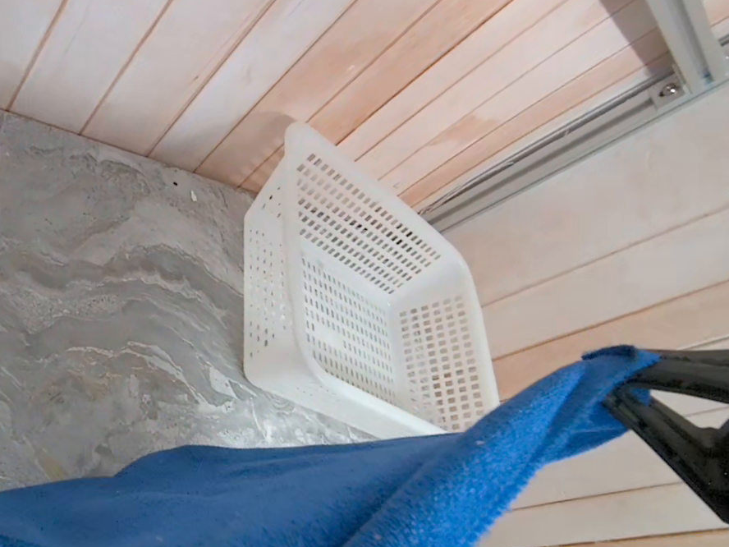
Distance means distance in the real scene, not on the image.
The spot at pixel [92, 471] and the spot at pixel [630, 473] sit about 66.7 centimetres from each other.
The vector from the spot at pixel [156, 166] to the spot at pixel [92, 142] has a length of 7.4 centimetres.
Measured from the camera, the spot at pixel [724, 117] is 78.6 centimetres away.
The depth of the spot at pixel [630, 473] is 78.0 centimetres.
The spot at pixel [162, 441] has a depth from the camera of 41.0 centimetres.
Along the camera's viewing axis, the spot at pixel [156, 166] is 52.8 centimetres out.
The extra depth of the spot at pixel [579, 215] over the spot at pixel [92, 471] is 49.6 centimetres.
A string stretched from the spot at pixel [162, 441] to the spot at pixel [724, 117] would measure 70.4 centimetres.
